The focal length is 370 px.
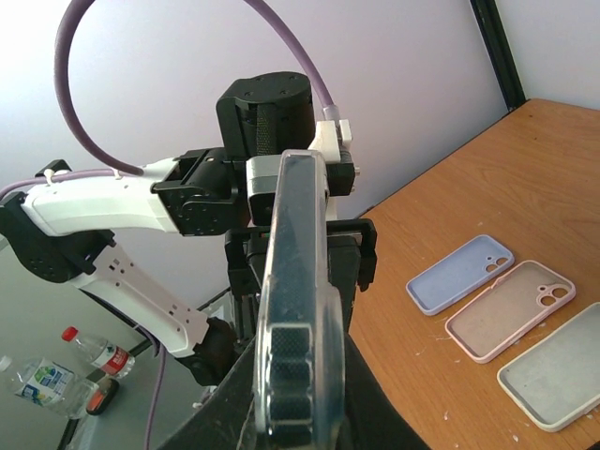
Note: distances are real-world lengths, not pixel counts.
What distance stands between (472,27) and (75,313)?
1200 millimetres

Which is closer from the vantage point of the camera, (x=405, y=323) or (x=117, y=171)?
(x=117, y=171)

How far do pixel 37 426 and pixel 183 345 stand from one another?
1.029 m

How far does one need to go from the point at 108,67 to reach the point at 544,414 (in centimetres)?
80.8

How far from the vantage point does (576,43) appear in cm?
60.5

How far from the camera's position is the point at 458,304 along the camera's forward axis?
518 millimetres

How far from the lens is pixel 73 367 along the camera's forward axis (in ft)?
3.518

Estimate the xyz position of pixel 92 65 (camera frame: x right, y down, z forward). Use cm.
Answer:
(-36.7, -28.0, 64.2)

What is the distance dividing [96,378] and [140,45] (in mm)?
842

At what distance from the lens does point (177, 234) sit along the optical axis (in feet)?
2.754

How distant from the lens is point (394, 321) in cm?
56.4

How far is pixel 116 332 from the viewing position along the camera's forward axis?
3.418 ft

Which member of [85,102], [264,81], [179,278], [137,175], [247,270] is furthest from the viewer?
[179,278]

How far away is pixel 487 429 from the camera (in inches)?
15.44

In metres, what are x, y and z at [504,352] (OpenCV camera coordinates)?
(0.247, 0.156, 0.437)

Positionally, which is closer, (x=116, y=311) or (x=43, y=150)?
(x=43, y=150)

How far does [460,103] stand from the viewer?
2.697 feet

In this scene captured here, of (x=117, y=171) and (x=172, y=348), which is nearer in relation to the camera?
(x=117, y=171)

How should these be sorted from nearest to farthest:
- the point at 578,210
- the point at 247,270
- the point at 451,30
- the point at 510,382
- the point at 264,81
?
the point at 247,270
the point at 264,81
the point at 510,382
the point at 578,210
the point at 451,30

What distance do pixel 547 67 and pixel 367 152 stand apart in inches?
14.79

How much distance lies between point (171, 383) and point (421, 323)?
0.543 meters

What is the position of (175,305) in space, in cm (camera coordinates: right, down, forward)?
(-18.4, 12.2, 54.3)

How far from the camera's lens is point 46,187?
15.41 inches
